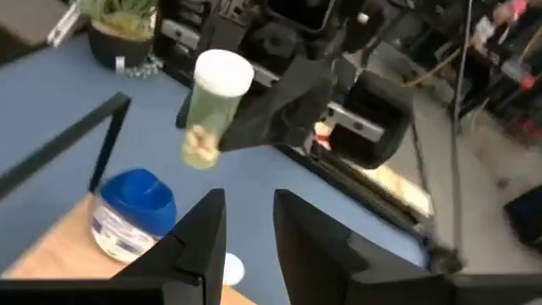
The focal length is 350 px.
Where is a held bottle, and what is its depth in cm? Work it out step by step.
Pixel: (209, 107)
Endpoints: (185, 162), (232, 52)
Size in the image = √((232 − 185)² + (162 − 52)²) = 120 px
Physical size ≈ 6.0 cm
Distance = focal length × physical size ÷ size in the image = 350 × 6.0 ÷ 120 = 17.5 cm
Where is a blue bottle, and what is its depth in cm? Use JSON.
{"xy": [134, 213], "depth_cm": 26.7}
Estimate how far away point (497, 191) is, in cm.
338.3
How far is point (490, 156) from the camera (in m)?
3.939
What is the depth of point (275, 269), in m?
0.452
